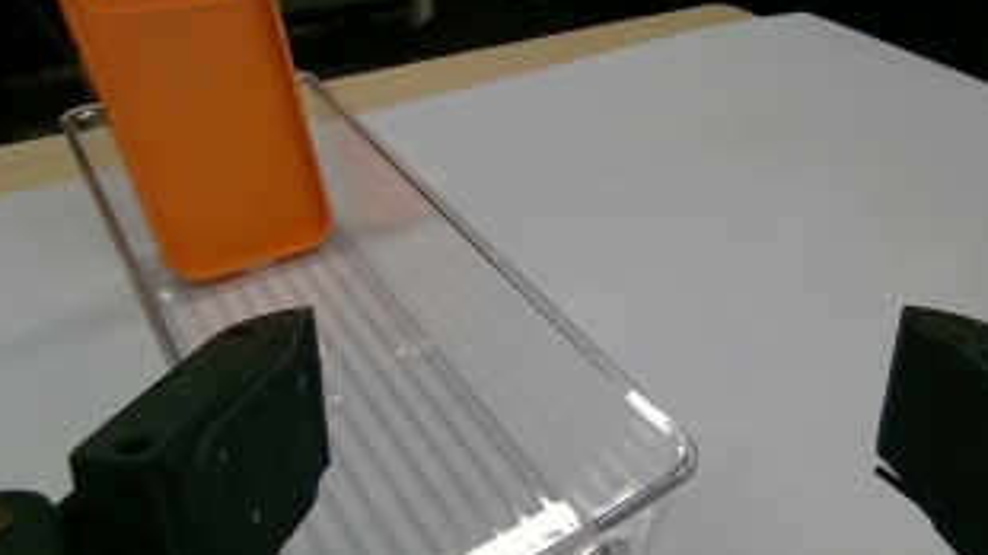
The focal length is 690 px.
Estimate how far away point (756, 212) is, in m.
0.39
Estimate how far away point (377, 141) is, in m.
0.27
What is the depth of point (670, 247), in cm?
36.2
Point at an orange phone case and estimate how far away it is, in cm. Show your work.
Pixel: (173, 20)
Opposite edges: (114, 125), (291, 72)
Apparent size = sqrt((291 - 114)^2 + (125 - 72)^2) = 185 px
Real size: about 7.3 cm
Depth = focal length * real size / apparent size = 690 * 7.3 / 185 = 27.2 cm
